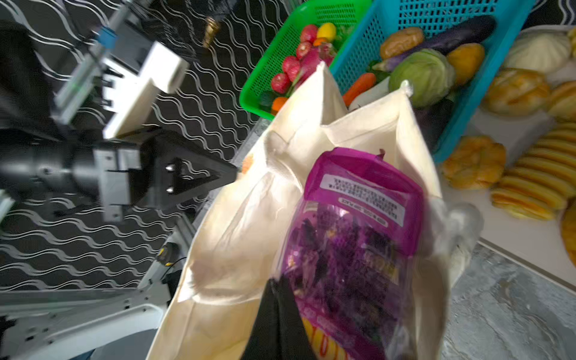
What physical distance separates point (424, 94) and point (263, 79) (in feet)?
1.442

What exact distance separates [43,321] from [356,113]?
48.0cm

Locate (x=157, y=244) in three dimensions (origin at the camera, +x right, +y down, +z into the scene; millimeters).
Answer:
(-397, 216, 666)

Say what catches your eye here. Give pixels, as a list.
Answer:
- purple grape-print packet (358, 233)

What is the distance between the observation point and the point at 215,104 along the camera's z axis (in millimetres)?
616

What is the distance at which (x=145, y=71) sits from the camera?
16.1 cm

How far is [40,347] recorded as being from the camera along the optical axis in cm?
26.3

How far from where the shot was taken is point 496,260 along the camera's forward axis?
29.4cm

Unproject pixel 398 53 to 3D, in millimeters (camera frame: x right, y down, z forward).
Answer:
(276, -259, 458)

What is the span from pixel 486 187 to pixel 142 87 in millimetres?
459

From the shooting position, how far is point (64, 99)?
0.387m

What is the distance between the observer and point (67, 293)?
0.532 m

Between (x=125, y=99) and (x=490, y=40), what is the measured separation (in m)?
0.577

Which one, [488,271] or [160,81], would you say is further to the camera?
[488,271]

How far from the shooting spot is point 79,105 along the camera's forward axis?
0.404 meters

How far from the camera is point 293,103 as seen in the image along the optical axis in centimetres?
20.3

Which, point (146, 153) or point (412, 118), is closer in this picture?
point (412, 118)

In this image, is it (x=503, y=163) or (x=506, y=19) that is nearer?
(x=503, y=163)
